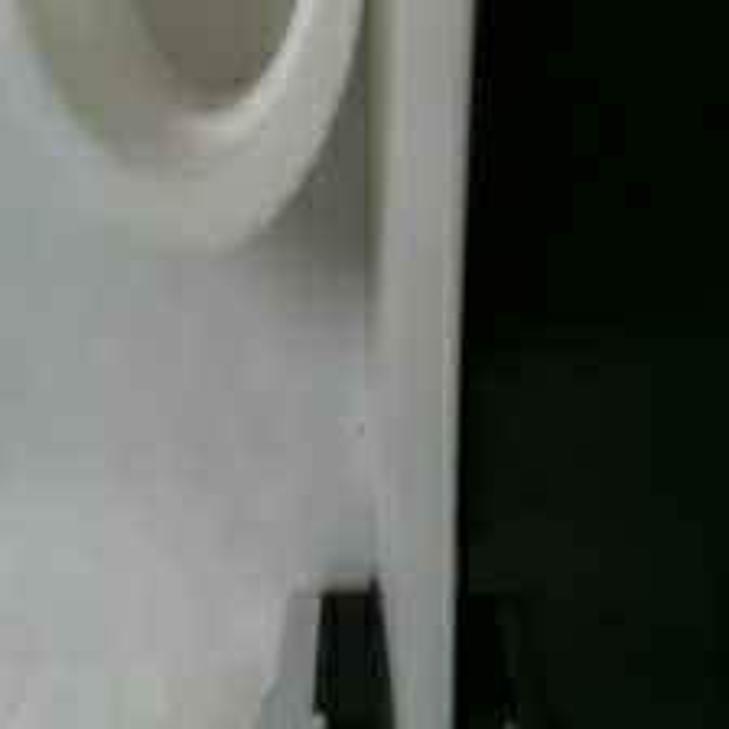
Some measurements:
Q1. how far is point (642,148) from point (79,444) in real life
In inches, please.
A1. About 3.3 inches.

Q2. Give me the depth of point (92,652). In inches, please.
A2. About 2.8 inches.

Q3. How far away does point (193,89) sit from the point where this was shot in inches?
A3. About 2.3 inches.

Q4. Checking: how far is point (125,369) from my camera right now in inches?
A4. About 2.6 inches.

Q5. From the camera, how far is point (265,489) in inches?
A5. About 2.7 inches.

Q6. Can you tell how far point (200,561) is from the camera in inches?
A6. About 2.8 inches.

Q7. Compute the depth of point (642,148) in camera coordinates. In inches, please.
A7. About 3.1 inches.

